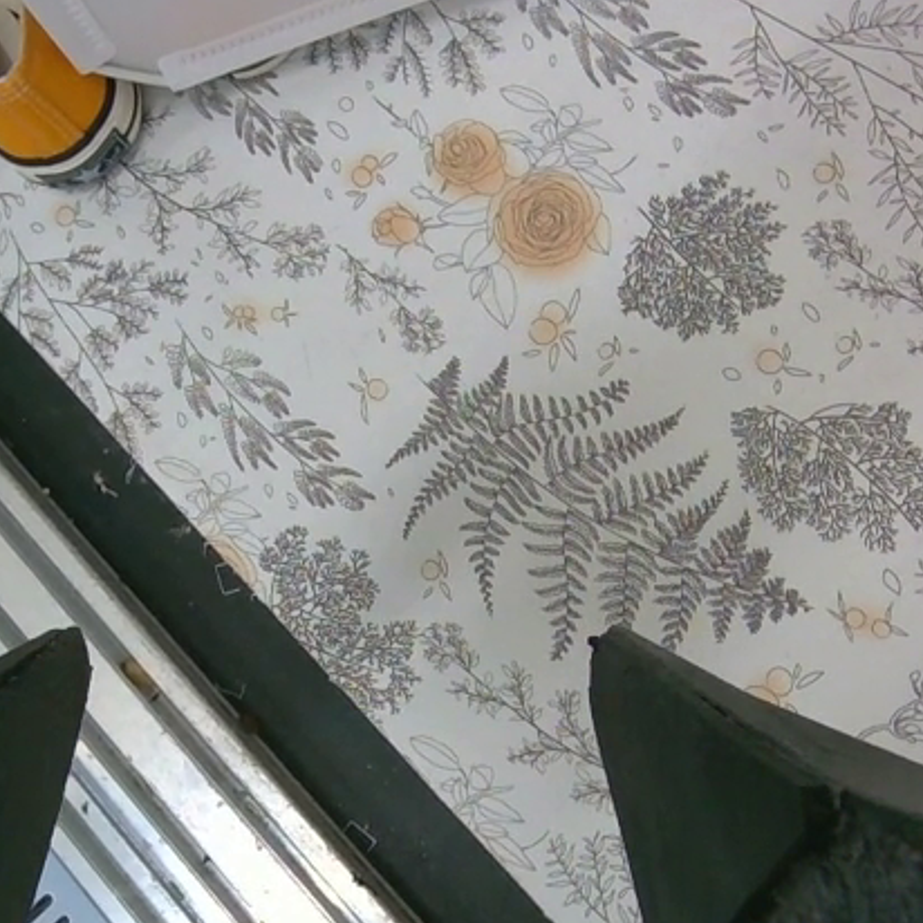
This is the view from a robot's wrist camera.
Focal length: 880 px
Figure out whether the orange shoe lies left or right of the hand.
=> left
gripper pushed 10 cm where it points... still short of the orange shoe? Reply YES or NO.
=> YES
